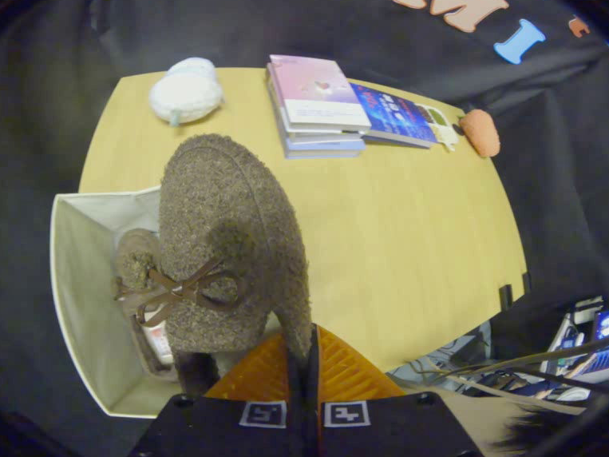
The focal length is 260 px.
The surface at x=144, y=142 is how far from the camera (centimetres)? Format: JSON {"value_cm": 40.6}
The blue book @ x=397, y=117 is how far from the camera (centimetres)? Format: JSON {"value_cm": 55.0}
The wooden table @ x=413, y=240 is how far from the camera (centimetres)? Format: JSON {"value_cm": 50.0}
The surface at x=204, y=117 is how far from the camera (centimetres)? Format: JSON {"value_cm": 46.3}
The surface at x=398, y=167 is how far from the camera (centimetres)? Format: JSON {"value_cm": 56.2}
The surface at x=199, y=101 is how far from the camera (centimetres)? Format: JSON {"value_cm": 38.8}
